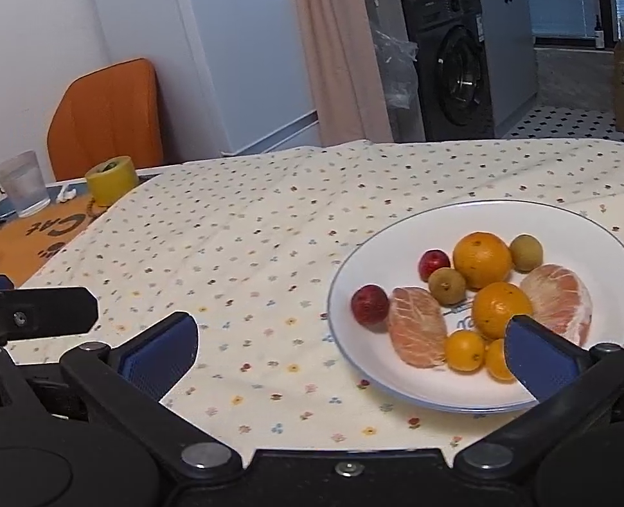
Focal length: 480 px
Operator: Give an estimate of the distance between the spot at (72, 250) and the spot at (35, 385). [centimetres]
Robot: Roughly 54.4 cm in a straight line.
Operator: Identify the one closer to the camera: the spot at (72, 250) or the spot at (359, 389).
Robot: That's the spot at (359, 389).
Operator: For this image, is the camera closer to the spot at (320, 377) or not, when compared with the spot at (78, 123)? Answer yes or no.
Robot: Yes.
Operator: Quick one: the spot at (35, 385) or the spot at (467, 304), which is farther out from the camera?
Robot: The farther one is the spot at (467, 304).
Operator: What distance is the spot at (383, 358) from the camera at? [centimetres]
Robot: Depth: 29.6 cm.
